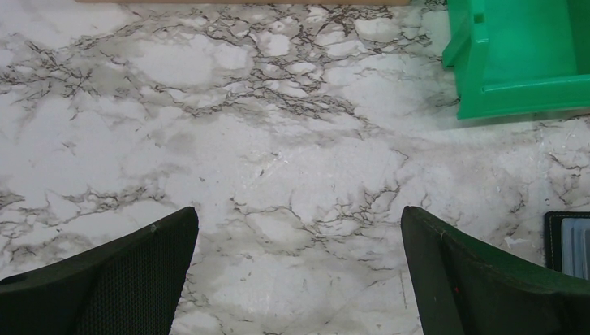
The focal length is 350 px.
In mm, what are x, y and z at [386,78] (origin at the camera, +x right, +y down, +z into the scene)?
(81, -78, 306)

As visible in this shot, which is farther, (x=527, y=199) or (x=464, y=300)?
(x=527, y=199)

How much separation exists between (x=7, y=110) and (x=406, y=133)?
385mm

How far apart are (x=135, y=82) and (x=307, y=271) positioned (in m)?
0.238

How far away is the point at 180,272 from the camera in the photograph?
132 mm

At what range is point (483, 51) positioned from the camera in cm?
22.4

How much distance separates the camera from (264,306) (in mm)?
306

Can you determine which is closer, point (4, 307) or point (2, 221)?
point (4, 307)

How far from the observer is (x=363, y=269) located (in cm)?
29.5

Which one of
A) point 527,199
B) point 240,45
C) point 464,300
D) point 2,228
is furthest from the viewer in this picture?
point 2,228

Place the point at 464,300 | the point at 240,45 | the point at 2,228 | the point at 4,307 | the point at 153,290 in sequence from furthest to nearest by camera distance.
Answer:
the point at 2,228 > the point at 240,45 > the point at 153,290 > the point at 464,300 > the point at 4,307

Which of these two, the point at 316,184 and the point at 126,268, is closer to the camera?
the point at 126,268

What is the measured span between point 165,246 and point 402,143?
230 mm

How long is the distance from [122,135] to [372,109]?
9.16 inches

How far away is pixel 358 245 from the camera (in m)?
0.298

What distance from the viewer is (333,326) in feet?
0.970

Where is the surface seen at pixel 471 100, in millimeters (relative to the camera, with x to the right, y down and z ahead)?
(131, -50, 253)

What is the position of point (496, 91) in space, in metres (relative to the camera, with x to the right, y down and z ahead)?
(0.147, -0.055, 0.247)

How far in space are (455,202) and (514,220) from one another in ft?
0.165

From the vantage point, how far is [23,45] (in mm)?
365

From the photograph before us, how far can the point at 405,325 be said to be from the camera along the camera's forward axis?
28.6cm

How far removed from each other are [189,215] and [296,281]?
0.605ft

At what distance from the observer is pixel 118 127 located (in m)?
0.341
